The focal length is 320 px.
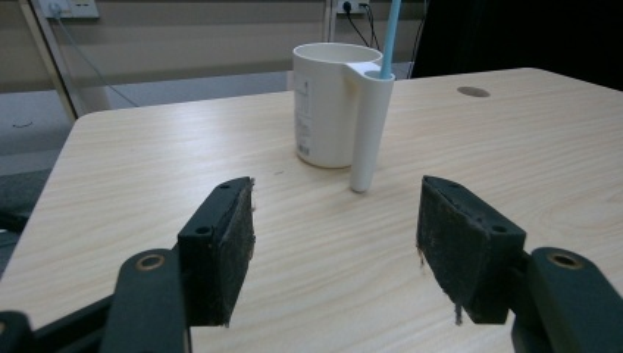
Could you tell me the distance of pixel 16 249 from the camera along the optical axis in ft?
0.67

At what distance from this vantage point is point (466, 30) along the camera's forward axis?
1343 mm

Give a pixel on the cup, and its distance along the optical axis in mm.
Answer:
(329, 103), 257 mm

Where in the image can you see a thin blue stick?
(390,38)

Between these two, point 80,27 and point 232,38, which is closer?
point 80,27

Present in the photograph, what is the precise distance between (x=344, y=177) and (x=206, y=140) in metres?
0.15

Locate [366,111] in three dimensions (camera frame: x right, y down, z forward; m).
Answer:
(0.039, -0.046, 0.224)

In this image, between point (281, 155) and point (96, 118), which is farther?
point (96, 118)

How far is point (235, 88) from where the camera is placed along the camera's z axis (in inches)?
68.16

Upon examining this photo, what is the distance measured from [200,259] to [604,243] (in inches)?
11.32

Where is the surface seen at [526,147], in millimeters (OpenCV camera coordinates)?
(239, -32, 352)

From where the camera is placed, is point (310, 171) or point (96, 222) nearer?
point (96, 222)

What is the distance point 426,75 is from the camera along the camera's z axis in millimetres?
1526

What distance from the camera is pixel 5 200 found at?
3.821 ft

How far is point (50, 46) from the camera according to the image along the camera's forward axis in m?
1.18

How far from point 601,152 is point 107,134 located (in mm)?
537

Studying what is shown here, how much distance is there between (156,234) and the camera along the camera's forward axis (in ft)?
0.72

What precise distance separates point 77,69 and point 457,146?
4.998 feet

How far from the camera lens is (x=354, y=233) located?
0.23 meters
